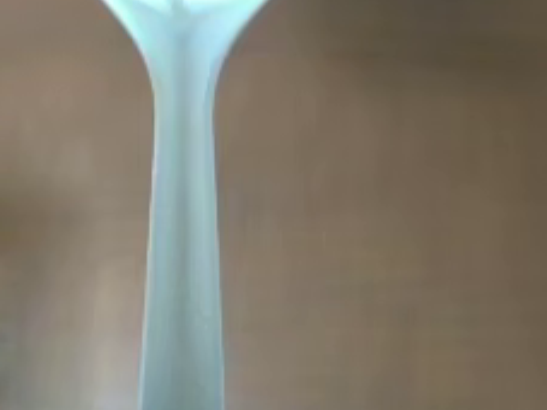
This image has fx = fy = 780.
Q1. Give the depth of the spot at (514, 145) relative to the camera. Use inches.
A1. 11.9

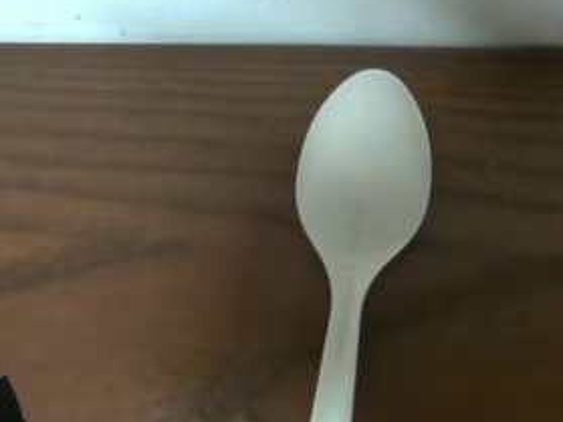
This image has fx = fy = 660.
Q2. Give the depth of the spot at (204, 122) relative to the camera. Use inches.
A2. 7.8

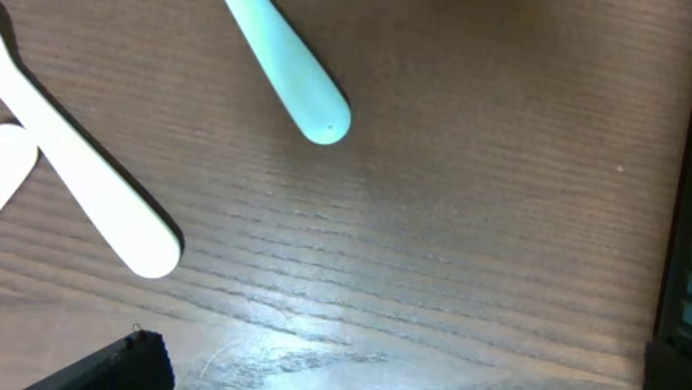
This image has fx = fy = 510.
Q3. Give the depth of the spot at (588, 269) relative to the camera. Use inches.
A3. 8.8

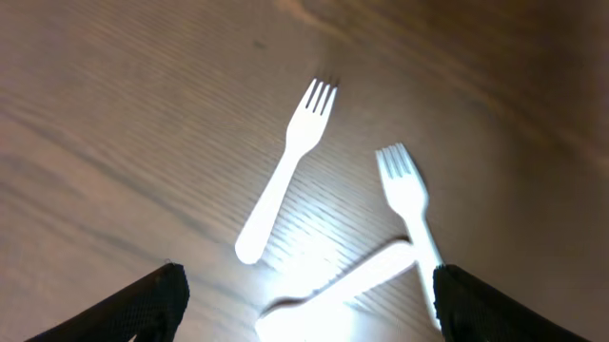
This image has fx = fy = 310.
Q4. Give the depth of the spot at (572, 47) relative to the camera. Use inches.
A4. 7.9

